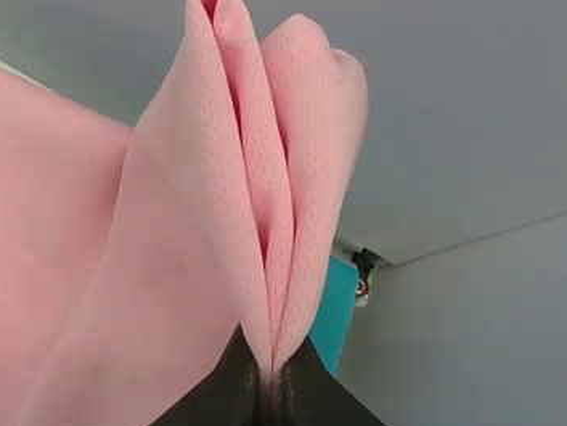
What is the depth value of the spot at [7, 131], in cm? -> 22.9 centimeters
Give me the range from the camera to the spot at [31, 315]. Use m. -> 0.218 meters
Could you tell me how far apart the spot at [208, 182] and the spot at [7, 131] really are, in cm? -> 14.2 centimeters
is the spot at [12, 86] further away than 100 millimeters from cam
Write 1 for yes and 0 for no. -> 1
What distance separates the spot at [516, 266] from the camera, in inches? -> 11.8 inches
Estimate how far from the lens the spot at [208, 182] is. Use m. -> 0.119 meters
